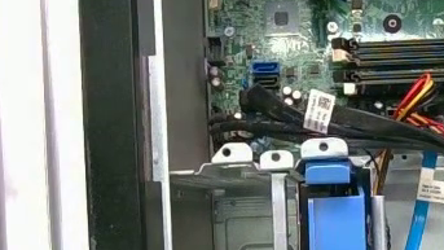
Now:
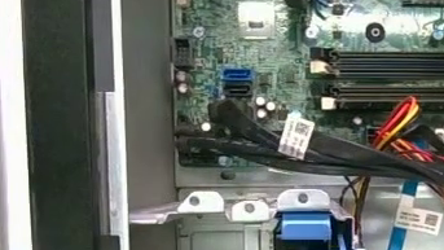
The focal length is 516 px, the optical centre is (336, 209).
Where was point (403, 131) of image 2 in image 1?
[420, 104]
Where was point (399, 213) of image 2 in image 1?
[420, 186]
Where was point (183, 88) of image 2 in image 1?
[216, 82]
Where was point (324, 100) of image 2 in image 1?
[346, 85]
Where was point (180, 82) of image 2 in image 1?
[213, 76]
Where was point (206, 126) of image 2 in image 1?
[238, 115]
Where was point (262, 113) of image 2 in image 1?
[288, 101]
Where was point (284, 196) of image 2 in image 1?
[306, 145]
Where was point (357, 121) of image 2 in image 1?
[378, 105]
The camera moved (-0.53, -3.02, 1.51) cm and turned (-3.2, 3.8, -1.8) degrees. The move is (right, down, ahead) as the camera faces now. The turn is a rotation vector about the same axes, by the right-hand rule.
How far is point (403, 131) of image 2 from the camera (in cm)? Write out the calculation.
In image 1: (420, 104)
Lens distortion: small
Without the rotation = (420, 104) rotated by (3.2, -3.8, 1.8) degrees = (390, 77)
Disparity in y = 77 - 131 = -54 px
Pixels from centre = 77 - 209 = -132 px
Depth = (focal length × move down - pixels from centre × move ahead) / disparity = (516 × (-3.02) - (-132) × 1.51) / (-54) = (-1558.32 - (-199.32)) / (-54) = -1359 / (-54) = 25.2 cm
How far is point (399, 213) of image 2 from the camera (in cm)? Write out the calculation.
In image 1: (420, 186)
Lens distortion: small
Without the rotation = (420, 186) rotated by (3.2, -3.8, 1.8) degrees = (387, 159)
Disparity in y = 159 - 213 = -54 px
Pixels from centre = 159 - 209 = -50 px
Depth = (focal length × move down - pixels from centre × move ahead) / disparity = (516 × (-3.02) - (-50) × 1.51) / (-54) = (-1558.32 - (-75.5)) / (-54) = -1482.82 / (-54) = 27.5 cm
